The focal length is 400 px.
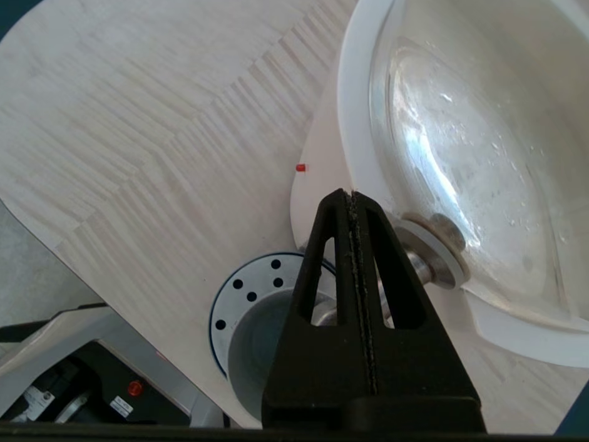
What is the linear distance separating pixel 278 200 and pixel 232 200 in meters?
0.044

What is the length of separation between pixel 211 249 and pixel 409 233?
0.871 feet

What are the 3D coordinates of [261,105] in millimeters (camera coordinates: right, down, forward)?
(-33, -114, 401)

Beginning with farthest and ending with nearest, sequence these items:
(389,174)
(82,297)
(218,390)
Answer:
(82,297) > (218,390) > (389,174)

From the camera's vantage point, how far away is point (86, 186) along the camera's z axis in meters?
0.374

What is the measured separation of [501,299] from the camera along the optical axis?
0.483 feet

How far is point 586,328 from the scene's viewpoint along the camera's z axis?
0.478ft

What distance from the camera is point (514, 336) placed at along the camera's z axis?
0.473 feet

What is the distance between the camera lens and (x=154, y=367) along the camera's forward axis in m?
0.849

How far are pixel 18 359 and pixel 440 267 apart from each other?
3.156 ft

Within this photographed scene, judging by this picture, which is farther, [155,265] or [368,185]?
[155,265]

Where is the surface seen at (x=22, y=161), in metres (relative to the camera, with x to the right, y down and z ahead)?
(-0.247, -0.054, 0.373)

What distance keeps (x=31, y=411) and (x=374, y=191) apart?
98.1 centimetres

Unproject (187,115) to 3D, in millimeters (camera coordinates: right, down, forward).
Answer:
(-103, -102, 393)

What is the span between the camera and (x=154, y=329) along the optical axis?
0.360 meters

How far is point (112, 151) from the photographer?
381 millimetres

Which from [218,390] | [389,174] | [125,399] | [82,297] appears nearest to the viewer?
[389,174]

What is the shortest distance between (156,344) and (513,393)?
0.340 m

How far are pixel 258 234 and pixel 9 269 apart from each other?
3.307 feet

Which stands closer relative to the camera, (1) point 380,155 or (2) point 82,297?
(1) point 380,155

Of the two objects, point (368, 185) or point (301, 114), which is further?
point (301, 114)

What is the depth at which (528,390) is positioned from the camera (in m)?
0.381

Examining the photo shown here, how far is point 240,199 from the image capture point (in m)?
0.384
